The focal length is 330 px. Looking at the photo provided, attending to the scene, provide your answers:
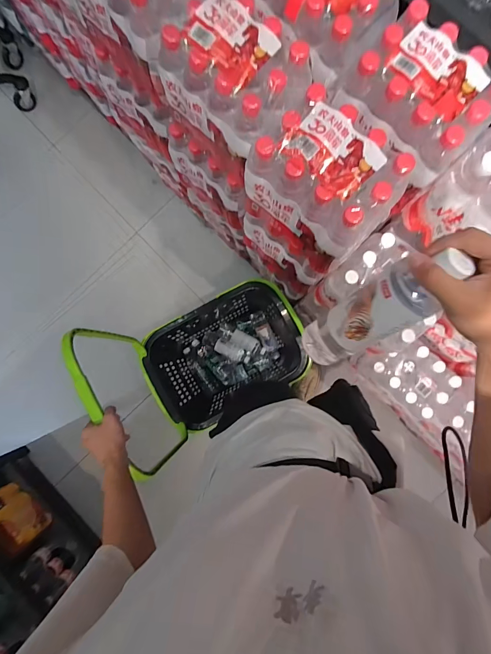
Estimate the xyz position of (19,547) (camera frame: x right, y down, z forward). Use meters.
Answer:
(-0.822, 0.804, 1.219)

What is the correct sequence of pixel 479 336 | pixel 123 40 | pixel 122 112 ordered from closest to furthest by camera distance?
1. pixel 479 336
2. pixel 123 40
3. pixel 122 112

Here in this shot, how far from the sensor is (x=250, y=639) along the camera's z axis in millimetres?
223

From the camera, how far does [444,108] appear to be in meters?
0.531

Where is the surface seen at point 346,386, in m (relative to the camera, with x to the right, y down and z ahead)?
(0.281, 0.166, 0.931)

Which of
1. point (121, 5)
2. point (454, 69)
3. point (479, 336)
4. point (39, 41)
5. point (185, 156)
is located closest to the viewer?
point (479, 336)

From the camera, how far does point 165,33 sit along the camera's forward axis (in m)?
0.557

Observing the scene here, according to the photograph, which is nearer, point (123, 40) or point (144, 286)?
point (123, 40)

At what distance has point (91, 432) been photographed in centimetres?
62.5

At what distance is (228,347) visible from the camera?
142.4cm

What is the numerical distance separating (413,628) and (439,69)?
707 millimetres

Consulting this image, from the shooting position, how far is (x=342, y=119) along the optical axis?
1.785ft

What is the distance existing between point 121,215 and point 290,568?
5.559 feet

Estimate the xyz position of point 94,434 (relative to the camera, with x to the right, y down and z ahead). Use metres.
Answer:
(-0.279, 0.198, 0.617)

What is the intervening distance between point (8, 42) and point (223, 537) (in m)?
2.272

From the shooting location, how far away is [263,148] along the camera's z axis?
1.825ft

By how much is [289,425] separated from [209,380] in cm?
91.7

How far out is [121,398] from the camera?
1792 millimetres

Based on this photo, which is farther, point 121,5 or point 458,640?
point 121,5

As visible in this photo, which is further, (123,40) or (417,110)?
(123,40)

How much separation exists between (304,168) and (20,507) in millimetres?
1586

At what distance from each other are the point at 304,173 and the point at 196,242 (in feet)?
3.709

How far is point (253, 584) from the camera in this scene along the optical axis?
26.2 centimetres
